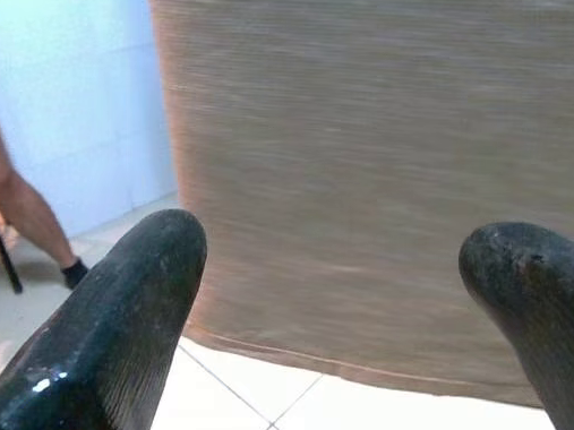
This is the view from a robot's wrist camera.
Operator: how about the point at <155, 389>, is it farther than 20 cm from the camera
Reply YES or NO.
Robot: NO
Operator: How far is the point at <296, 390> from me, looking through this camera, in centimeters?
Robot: about 94 cm
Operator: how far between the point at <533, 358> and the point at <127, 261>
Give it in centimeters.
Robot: about 7 cm
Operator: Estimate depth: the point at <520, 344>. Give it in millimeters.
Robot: about 84 mm
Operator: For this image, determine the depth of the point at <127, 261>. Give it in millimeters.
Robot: about 75 mm
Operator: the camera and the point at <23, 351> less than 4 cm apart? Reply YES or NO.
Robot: NO
